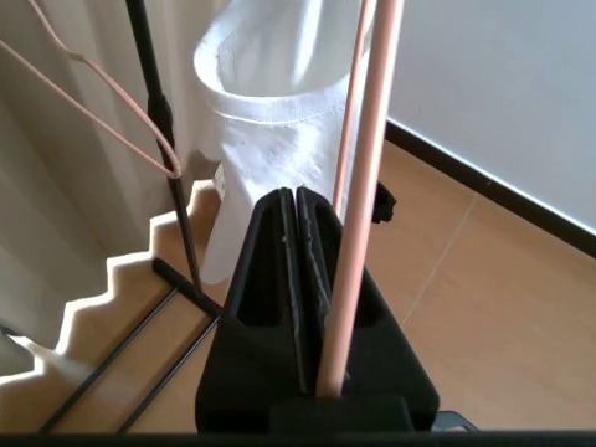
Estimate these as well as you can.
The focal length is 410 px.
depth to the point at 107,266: 4 feet
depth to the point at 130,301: 4 feet
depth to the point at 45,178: 3 feet
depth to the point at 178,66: 3 feet
